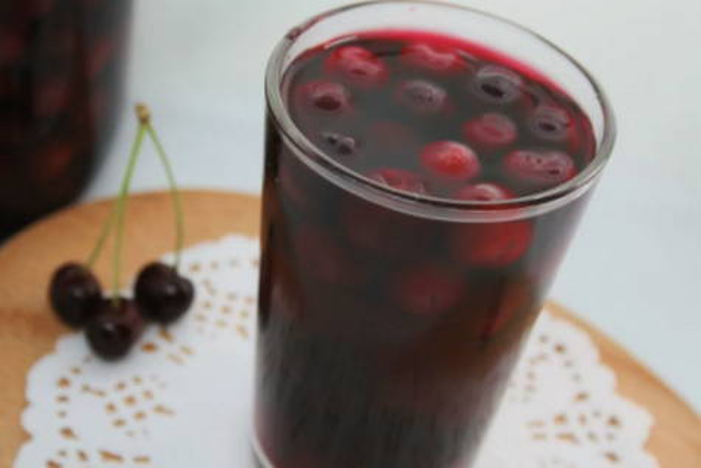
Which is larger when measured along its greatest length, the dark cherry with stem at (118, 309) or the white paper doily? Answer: the white paper doily
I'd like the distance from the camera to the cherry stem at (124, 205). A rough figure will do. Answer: approx. 0.51 m
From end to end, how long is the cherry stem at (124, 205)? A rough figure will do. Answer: approx. 0.06 m
